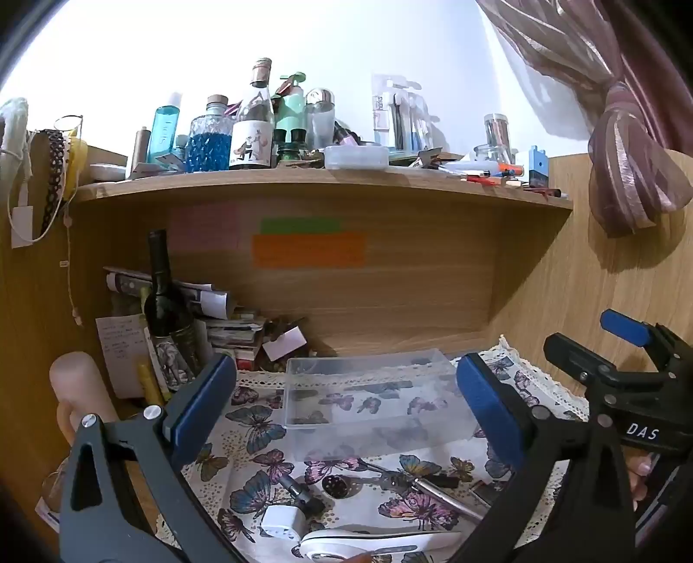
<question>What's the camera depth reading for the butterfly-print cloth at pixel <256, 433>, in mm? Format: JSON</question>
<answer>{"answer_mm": 318}</answer>
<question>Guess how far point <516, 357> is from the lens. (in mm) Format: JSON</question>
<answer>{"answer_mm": 448}</answer>
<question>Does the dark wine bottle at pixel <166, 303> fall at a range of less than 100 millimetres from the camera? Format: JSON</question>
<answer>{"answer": false}</answer>
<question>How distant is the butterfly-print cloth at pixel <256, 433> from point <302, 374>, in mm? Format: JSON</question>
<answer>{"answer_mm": 132}</answer>
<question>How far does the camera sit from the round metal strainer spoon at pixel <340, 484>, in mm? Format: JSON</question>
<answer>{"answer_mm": 245}</answer>
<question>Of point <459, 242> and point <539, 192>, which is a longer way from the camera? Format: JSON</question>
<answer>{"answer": "point <459, 242>"}</answer>
